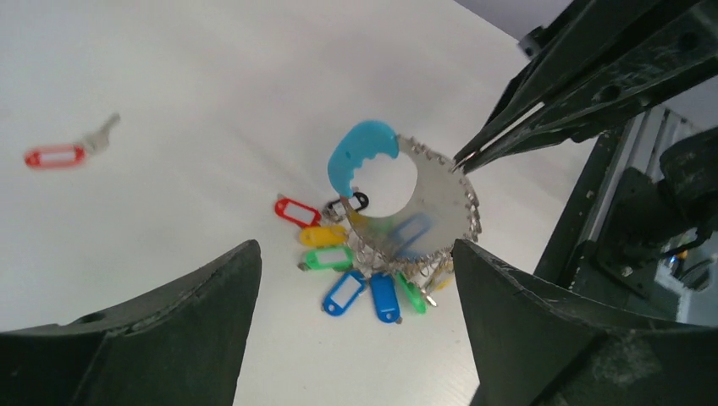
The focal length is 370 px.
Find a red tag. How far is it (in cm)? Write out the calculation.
Position in the image: (302, 215)
Opposite edges: (275, 204), (319, 222)
Apparent span = √((319 - 275)² + (222 - 204)²) = 48 px
True span ≈ 4.8 cm
Distance from the camera = focal length · true span / apparent span = 370 · 4.8 / 48 = 37.0 cm
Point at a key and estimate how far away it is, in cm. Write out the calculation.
Position in the image: (335, 257)
Opposite edges: (304, 258), (353, 257)
Apparent span = √((353 - 304)² + (258 - 257)²) = 49 px
True span ≈ 4.7 cm
Distance from the camera = focal length · true span / apparent span = 370 · 4.7 / 49 = 35.5 cm
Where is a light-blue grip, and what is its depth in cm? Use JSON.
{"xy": [370, 139], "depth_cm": 26.2}
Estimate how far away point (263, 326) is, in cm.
31.2
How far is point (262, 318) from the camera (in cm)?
31.5
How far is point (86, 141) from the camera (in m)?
0.366
